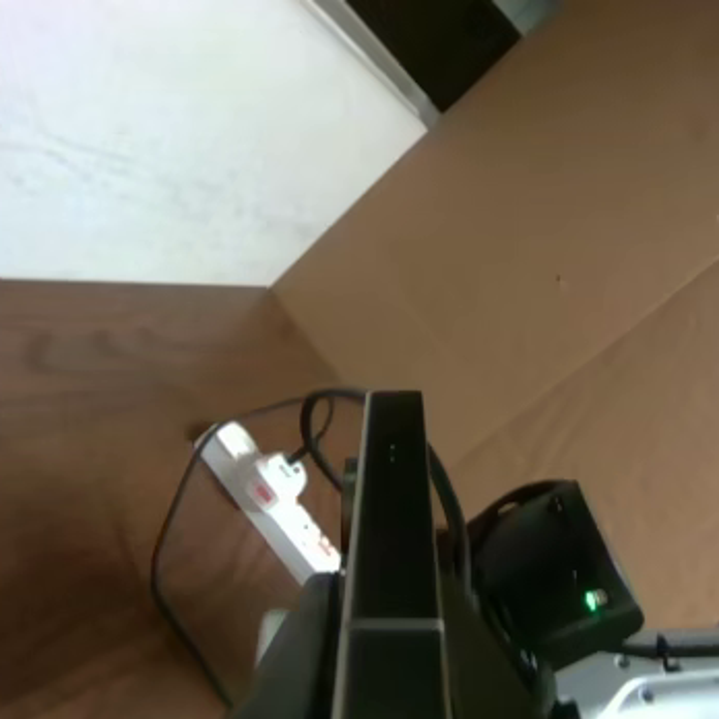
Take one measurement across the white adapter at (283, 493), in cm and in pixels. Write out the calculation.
Real size ≈ 6.6 cm
Edge pixels: (251, 519), (305, 477)
Size in the image = sqrt((305 - 251)^2 + (519 - 477)^2) = 68 px
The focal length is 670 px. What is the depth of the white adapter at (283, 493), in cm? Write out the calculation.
Depth = focal length * real size / size in the image = 670 * 6.6 / 68 = 65.0 cm
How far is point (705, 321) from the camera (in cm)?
89.9
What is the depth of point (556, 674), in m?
0.29
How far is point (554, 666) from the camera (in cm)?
28.6
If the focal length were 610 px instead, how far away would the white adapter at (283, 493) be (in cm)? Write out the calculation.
Depth = focal length * real size / size in the image = 610 * 6.6 / 68 = 59.2 cm
